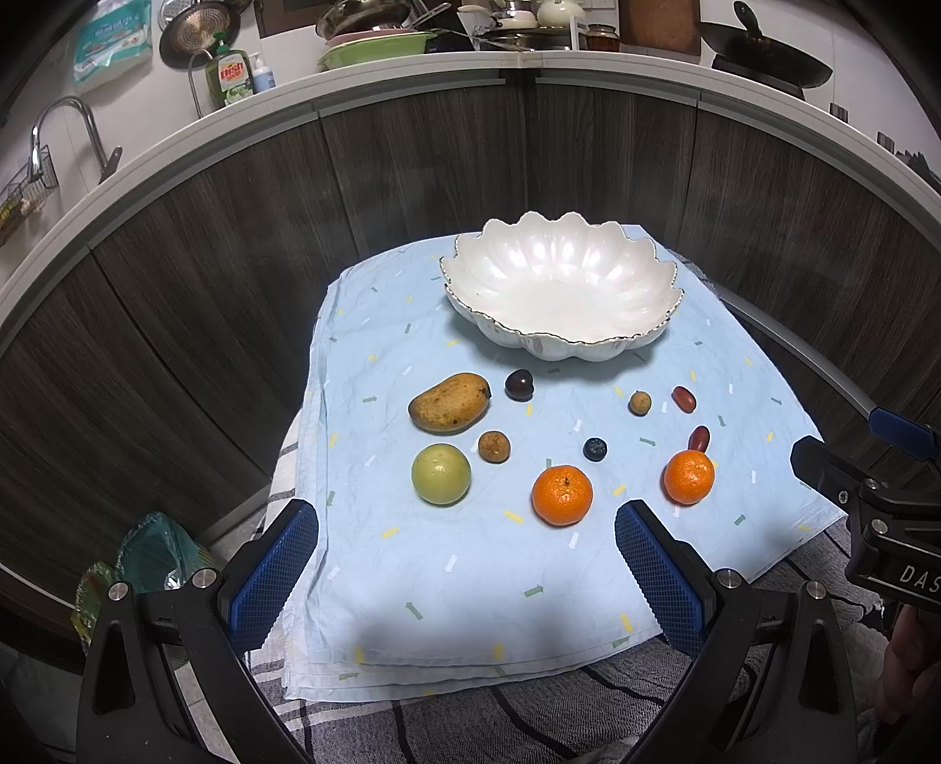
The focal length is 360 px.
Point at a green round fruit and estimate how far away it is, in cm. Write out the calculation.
Location: (439, 468)
Edges: (441, 443), (441, 504)
Size in pixels = 504 - 443 = 61 px
Real size ~ 4.8 cm
Depth = focal length * real size / size in pixels = 360 * 4.8 / 61 = 28.3 cm
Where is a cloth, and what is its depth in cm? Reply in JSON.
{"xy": [413, 597], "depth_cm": 23.7}
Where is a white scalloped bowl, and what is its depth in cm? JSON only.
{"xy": [563, 287], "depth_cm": 45.0}
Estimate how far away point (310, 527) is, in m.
0.100
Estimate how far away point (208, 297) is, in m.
0.446
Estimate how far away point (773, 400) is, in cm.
30.1
